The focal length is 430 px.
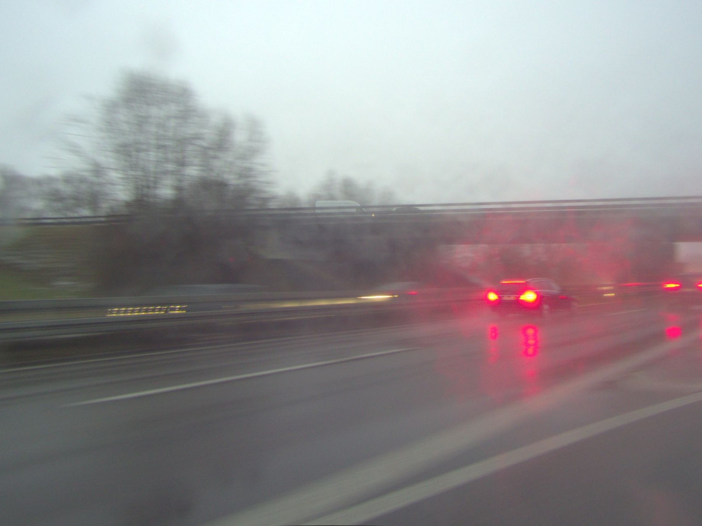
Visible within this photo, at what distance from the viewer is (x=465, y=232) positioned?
1547 inches

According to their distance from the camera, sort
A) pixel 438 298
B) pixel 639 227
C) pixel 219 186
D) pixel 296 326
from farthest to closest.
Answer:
pixel 639 227 → pixel 219 186 → pixel 438 298 → pixel 296 326

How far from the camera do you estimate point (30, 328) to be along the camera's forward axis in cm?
840

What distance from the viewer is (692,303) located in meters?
19.0

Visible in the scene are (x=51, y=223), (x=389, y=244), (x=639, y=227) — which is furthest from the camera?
(x=389, y=244)

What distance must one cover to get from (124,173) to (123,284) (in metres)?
7.92

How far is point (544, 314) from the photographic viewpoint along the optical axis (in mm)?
16627

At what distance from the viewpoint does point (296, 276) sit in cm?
3690

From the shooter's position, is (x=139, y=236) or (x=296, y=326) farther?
(x=139, y=236)

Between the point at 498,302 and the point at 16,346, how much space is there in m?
13.8

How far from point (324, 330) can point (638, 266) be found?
41.0 m

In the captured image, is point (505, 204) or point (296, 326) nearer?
point (296, 326)

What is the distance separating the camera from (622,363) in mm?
7160

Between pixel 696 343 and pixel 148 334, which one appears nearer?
pixel 696 343

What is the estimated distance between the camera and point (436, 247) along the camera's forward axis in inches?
2292

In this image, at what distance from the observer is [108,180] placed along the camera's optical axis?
32.9 metres

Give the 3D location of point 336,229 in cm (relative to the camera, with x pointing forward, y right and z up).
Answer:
(4039, -135, 297)

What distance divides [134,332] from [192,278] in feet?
69.4

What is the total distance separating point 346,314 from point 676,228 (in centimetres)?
3555

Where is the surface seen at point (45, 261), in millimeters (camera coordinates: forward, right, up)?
(33505, -24381, 156)

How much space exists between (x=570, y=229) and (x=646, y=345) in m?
32.4

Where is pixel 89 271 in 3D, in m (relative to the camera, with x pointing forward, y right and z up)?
(27.63, -17.14, -0.51)

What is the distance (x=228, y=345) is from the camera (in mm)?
10839
